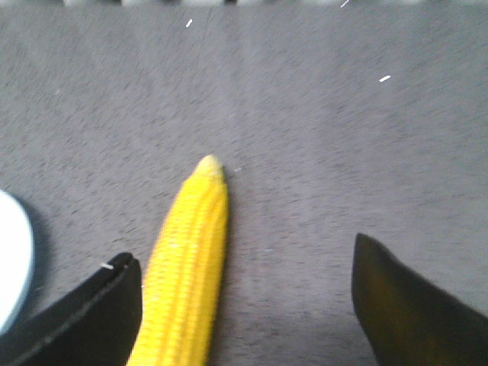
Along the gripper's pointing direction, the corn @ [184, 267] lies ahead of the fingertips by one hundred twelve millimetres.
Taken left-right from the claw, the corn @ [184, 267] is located forty-one millimetres left.
